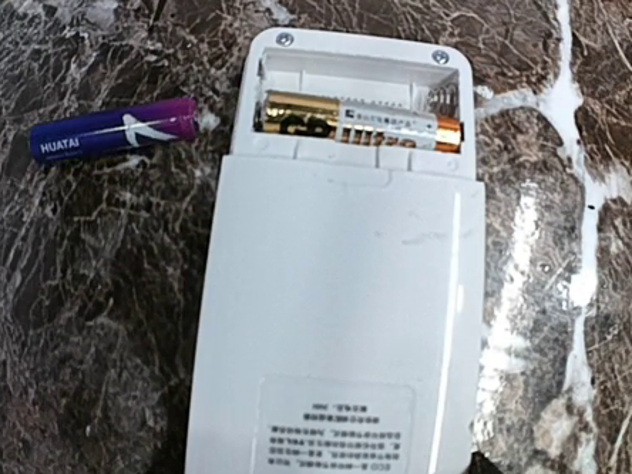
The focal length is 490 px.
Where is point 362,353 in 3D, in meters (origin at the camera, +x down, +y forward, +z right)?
(0.021, 0.087, 0.008)

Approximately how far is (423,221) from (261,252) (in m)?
0.032

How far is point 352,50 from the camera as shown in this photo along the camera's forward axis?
0.348 feet

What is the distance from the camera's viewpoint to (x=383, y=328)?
0.088 metres

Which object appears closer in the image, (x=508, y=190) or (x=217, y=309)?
(x=217, y=309)

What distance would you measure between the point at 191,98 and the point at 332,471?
0.279 ft

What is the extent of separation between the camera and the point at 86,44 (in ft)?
0.391

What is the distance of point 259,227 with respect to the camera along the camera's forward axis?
0.092m

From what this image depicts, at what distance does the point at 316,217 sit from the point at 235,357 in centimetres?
3.0

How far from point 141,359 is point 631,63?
0.161 metres

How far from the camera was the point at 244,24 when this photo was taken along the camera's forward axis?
12.1 centimetres

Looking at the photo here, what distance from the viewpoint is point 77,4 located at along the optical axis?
122 millimetres

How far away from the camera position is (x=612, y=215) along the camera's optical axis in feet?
0.371

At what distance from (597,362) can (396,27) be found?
0.332ft

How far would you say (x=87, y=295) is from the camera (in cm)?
10.5

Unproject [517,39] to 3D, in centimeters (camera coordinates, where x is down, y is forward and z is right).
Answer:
(-5.6, 12.3, 5.8)

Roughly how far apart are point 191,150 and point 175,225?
0.061 ft

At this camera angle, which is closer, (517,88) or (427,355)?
(427,355)

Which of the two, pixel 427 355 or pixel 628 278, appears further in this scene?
pixel 628 278

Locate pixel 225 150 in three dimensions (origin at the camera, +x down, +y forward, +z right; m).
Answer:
(-0.021, 0.113, -0.021)

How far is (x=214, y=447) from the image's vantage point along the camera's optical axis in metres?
0.083
